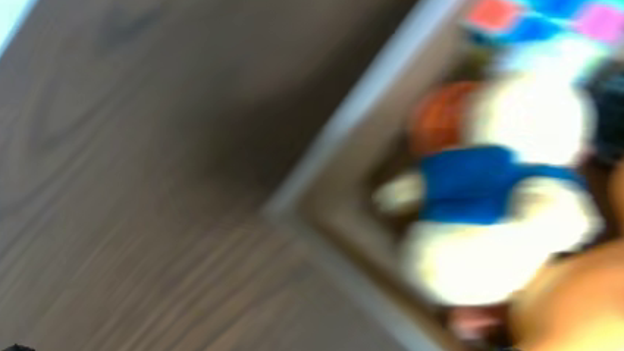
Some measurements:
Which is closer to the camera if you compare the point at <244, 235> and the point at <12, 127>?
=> The point at <244, 235>.
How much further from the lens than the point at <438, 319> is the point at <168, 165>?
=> Around 6.4 cm.
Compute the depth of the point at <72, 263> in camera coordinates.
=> Around 35.6 cm.
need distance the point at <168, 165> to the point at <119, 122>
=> Around 5.9 cm.
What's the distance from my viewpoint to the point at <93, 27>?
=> Around 38.6 cm.
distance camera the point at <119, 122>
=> Around 36.4 cm.
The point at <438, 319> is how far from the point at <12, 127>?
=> Around 37.7 cm.
